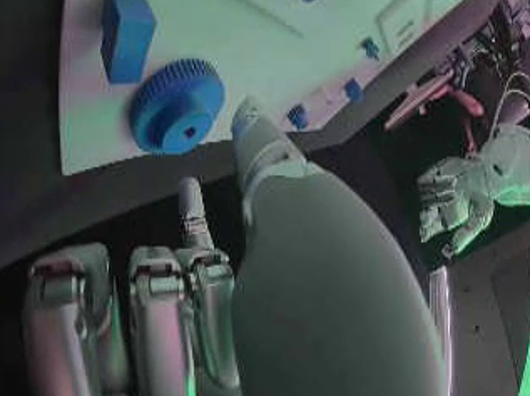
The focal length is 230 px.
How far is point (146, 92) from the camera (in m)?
0.101
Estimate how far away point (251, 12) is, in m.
0.100
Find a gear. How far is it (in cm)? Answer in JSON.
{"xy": [178, 106], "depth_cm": 11.0}
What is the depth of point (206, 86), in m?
0.117
